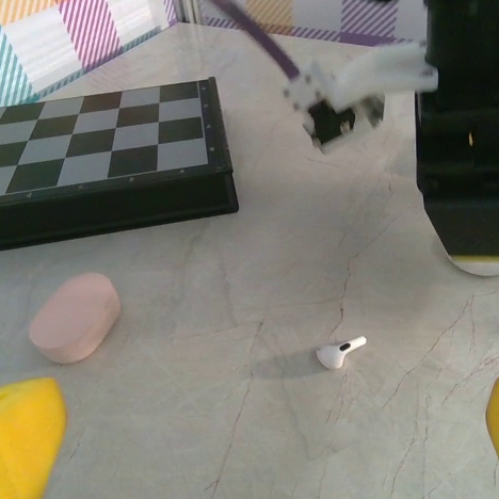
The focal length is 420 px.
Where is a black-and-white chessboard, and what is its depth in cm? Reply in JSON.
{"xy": [75, 147], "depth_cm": 36.5}
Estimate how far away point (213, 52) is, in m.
0.61
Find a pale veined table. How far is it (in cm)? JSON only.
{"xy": [257, 243], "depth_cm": 32.7}
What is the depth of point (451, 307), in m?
0.28
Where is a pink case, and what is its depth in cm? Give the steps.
Pixel: (74, 317)
Opposite edges: (43, 352), (111, 284)
Size in pixels = sqrt((111 - 43)^2 + (352 - 284)^2) = 96 px
True size: about 5.6 cm
Depth = focal length * true size / size in pixels = 420 * 5.6 / 96 = 24.5 cm
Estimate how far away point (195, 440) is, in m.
0.23
